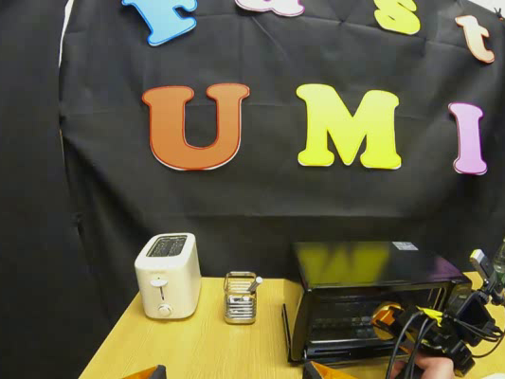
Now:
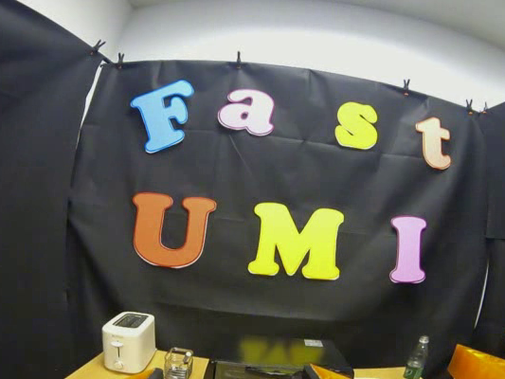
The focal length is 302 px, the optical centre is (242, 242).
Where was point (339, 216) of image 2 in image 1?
[393, 99]
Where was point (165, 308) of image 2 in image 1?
[202, 222]
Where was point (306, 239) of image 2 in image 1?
[360, 123]
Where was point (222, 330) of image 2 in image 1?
[275, 240]
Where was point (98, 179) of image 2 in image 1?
[93, 84]
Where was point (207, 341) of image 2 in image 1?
[259, 258]
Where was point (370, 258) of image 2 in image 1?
[431, 145]
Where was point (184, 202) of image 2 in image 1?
[208, 91]
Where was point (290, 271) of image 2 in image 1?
[347, 160]
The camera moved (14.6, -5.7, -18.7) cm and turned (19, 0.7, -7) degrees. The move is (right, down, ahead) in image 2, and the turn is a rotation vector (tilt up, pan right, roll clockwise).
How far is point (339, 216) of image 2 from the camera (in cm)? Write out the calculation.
Same point in image 1: (393, 99)
Lens distortion: too large to triangulate
Depth by eye ≈ 108.4 cm
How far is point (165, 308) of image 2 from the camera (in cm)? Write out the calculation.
Same point in image 1: (202, 222)
Lens distortion: too large to triangulate
Depth by eye ≈ 104.0 cm
